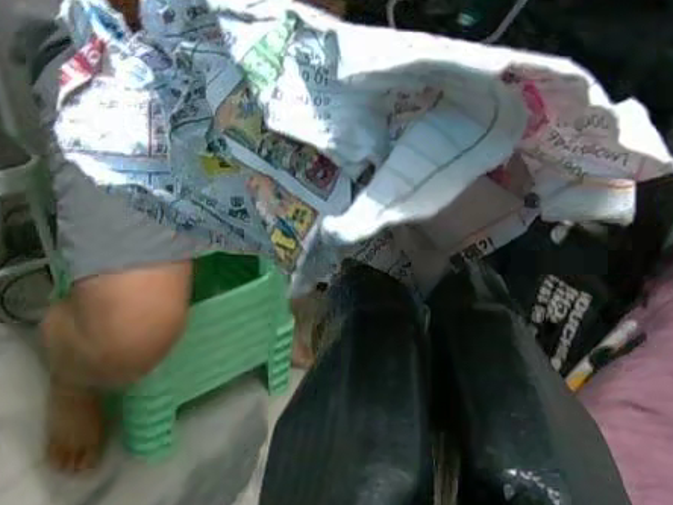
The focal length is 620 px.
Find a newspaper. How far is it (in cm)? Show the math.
Pixel: (279, 129)
Edge pixels: (313, 281), (385, 28)
Span in the image = √((385 − 313)² + (281 − 28)²) = 263 px
True span ≈ 3.7 cm
Distance = focal length × true span ÷ span in the image = 620 × 3.7 ÷ 263 = 8.7 cm
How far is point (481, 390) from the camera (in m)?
0.065
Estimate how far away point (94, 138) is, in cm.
11.8
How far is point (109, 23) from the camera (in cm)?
12.7
